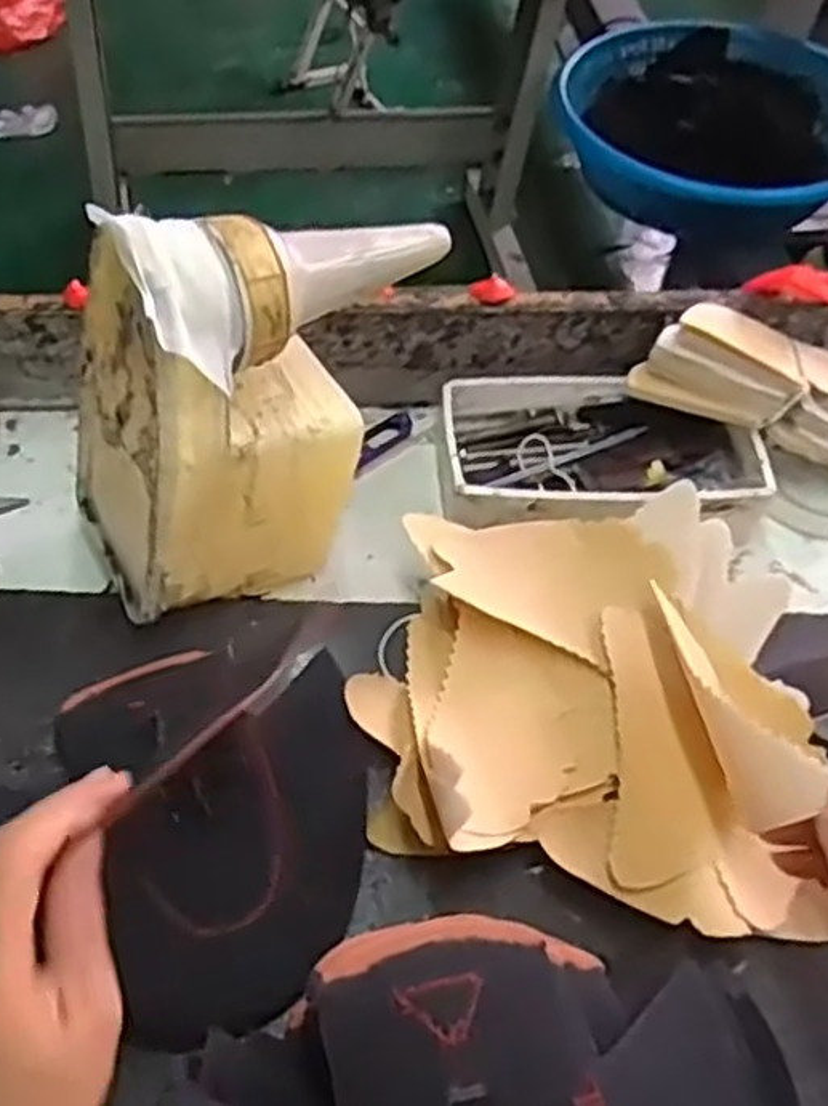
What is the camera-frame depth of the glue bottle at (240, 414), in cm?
53.4
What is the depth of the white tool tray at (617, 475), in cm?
61.7
